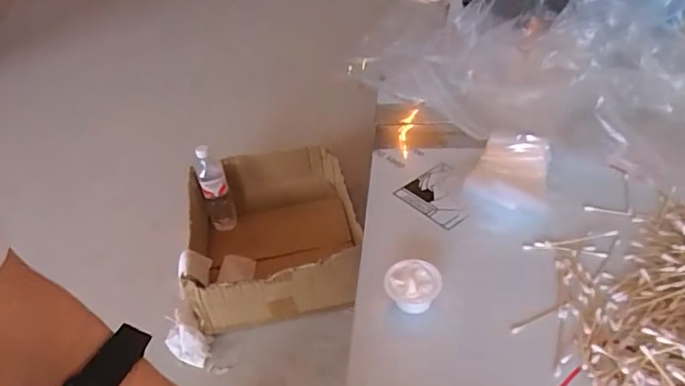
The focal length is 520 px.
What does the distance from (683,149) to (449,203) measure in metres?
0.297

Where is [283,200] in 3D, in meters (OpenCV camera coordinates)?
(-0.156, 0.020, 1.377)

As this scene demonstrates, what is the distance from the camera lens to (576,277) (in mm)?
515

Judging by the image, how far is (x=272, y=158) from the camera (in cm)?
132.3

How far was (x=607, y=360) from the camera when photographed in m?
0.442

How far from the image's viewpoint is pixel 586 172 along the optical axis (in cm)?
64.0

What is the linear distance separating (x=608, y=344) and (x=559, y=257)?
4.07 inches

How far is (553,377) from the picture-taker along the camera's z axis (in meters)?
0.442

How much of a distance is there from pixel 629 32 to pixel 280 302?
2.431 feet

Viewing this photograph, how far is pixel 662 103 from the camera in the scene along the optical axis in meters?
0.651

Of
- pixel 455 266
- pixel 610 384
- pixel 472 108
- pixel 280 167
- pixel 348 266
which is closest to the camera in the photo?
pixel 610 384

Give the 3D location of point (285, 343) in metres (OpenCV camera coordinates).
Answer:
(-0.111, 0.293, 1.014)

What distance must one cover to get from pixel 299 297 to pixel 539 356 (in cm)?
62.1

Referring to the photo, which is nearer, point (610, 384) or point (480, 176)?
point (610, 384)

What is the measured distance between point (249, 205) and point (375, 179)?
0.769m

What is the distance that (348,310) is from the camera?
3.459ft

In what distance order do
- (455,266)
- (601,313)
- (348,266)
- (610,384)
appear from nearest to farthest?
1. (610,384)
2. (601,313)
3. (455,266)
4. (348,266)

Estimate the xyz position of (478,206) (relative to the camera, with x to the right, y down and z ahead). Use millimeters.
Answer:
(156, 16, 600)

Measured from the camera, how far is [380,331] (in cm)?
52.5

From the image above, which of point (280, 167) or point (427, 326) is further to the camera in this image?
point (280, 167)

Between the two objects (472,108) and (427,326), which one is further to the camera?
(472,108)

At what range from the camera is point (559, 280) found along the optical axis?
51.6 centimetres

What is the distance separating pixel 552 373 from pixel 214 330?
729 millimetres
